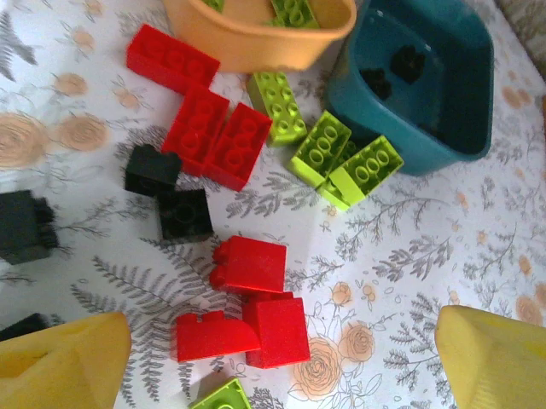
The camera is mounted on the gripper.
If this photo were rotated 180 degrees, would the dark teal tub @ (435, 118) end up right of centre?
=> No.
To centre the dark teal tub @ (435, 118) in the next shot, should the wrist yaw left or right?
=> Right.
